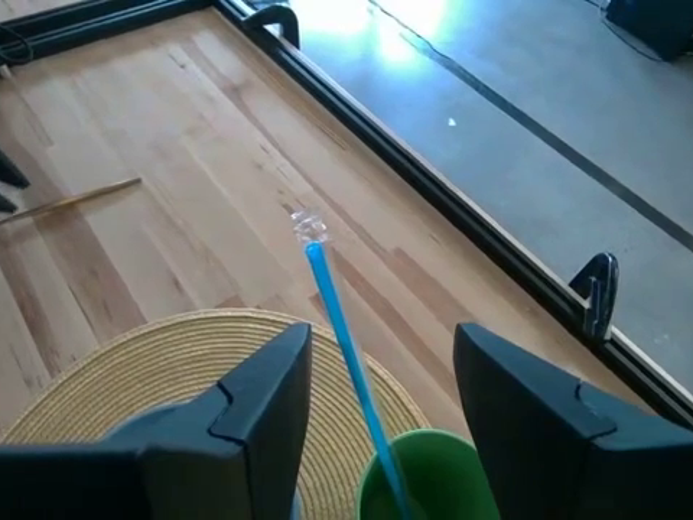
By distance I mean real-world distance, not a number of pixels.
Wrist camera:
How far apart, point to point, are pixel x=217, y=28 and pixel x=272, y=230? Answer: 389 mm
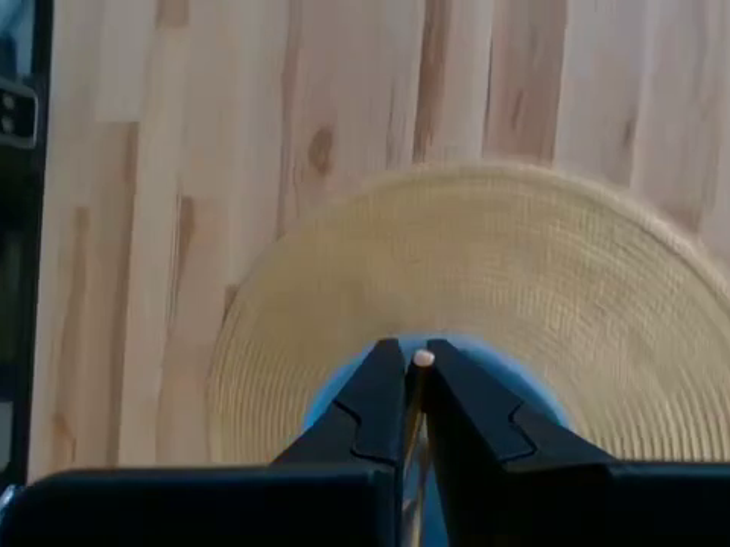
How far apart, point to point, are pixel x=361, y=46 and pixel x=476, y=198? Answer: 132 mm
